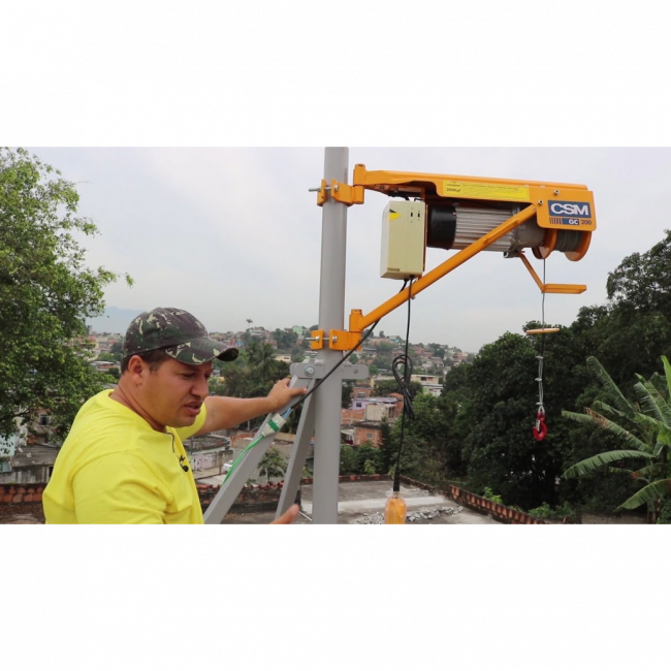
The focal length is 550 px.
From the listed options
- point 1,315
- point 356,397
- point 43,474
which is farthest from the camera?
point 356,397

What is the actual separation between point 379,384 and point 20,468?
65.8ft

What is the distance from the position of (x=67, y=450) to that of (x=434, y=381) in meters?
41.9

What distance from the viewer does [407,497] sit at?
59.1 ft

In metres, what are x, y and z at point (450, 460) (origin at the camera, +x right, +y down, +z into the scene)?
(5.83, 6.36, 27.78)

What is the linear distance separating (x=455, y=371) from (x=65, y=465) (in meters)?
32.2

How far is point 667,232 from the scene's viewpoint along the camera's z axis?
59.1ft

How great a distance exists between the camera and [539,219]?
2258 mm

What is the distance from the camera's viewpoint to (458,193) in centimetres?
223

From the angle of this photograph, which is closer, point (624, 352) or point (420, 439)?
point (624, 352)

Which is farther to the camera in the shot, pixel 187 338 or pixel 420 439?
pixel 420 439

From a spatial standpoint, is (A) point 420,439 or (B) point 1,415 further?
(A) point 420,439

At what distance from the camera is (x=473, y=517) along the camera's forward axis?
15898 mm

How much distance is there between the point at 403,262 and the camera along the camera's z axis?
7.27 ft

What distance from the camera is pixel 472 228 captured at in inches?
92.1

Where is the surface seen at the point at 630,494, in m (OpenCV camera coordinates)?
(8.76, 4.74, 16.30)

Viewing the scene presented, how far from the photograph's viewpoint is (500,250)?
2447 millimetres

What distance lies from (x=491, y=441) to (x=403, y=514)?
69.0 ft

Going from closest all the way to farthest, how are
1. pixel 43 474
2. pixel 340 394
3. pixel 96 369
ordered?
pixel 340 394 < pixel 96 369 < pixel 43 474

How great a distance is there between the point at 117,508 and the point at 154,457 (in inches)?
7.5

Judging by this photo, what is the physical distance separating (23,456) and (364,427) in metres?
20.1

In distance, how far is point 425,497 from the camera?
18391 mm

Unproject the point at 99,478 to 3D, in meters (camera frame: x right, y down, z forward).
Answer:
(-0.57, 0.34, 1.31)
